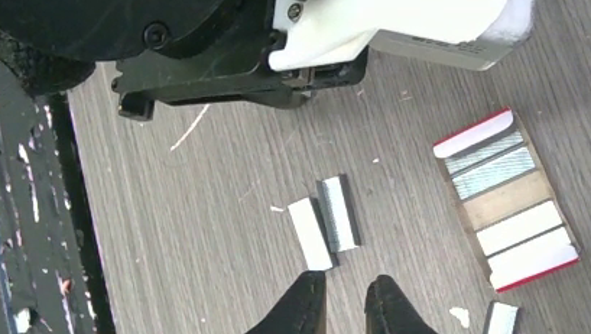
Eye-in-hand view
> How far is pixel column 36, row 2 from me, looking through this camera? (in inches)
The camera is 3.8 in from pixel column 36, row 2.
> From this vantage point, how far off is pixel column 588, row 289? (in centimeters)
Roughly 25.1 cm.
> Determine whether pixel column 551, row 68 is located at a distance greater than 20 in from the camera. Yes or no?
no
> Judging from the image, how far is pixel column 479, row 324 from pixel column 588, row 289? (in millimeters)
The distance is about 50 mm.
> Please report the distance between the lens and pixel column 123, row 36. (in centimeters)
10.7 cm from the camera.
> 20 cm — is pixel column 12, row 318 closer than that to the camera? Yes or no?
no
